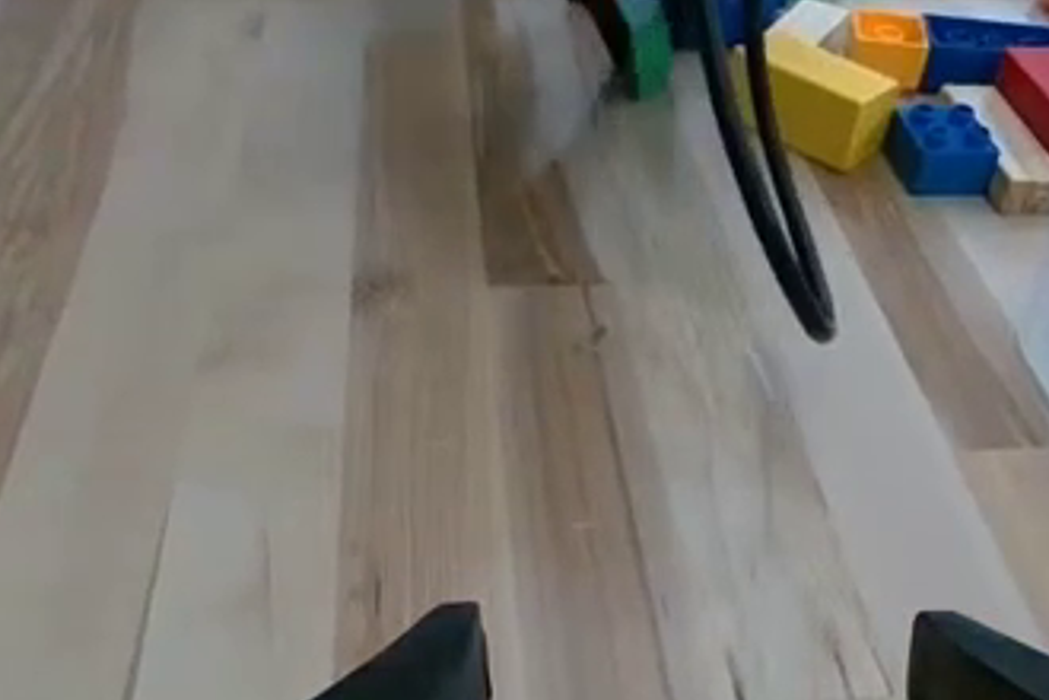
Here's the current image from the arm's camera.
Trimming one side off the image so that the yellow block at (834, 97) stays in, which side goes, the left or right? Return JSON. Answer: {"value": "left"}
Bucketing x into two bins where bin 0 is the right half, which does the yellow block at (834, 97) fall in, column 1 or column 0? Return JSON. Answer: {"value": "column 0"}
